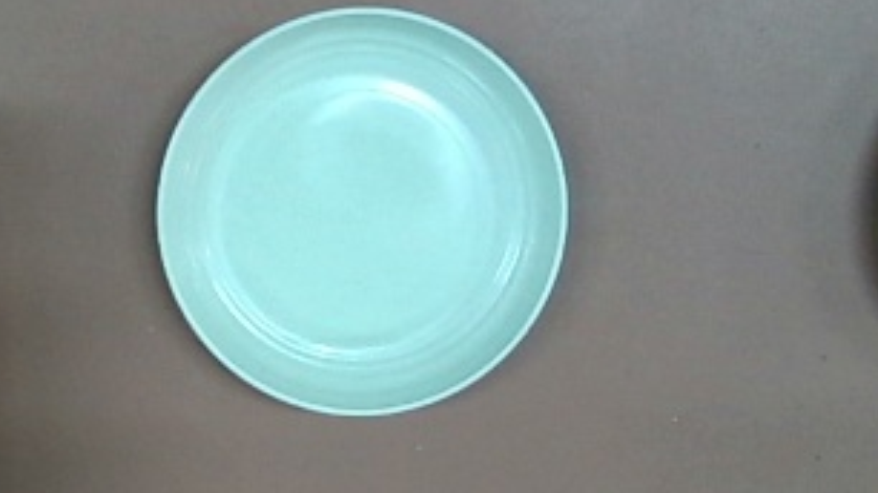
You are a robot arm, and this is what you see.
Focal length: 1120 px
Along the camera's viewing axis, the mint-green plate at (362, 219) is 22 inches out.
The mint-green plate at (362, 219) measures 8 inches across.
